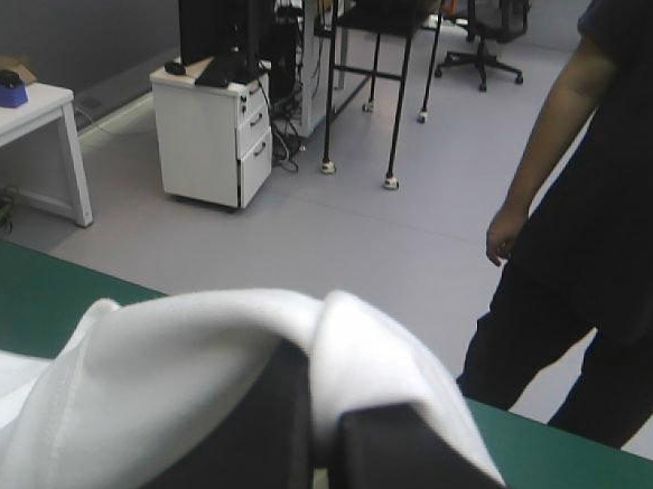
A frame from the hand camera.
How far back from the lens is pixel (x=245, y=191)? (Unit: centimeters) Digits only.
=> 263.1
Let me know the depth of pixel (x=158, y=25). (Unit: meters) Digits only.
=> 3.650
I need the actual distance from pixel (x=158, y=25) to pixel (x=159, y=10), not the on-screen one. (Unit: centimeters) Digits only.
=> 9.3
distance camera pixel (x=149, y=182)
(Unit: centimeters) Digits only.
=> 281.9
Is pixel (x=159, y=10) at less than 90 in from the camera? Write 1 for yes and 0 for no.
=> 0
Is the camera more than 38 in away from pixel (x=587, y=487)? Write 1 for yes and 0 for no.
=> 0
